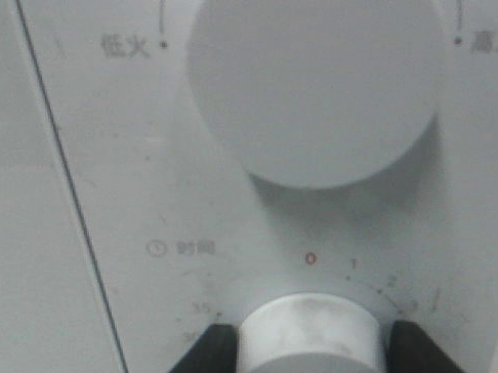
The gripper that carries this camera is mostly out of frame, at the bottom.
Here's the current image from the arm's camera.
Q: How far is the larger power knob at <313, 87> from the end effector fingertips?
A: 2.8 in.
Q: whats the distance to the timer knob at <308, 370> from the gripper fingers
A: 0.6 in.
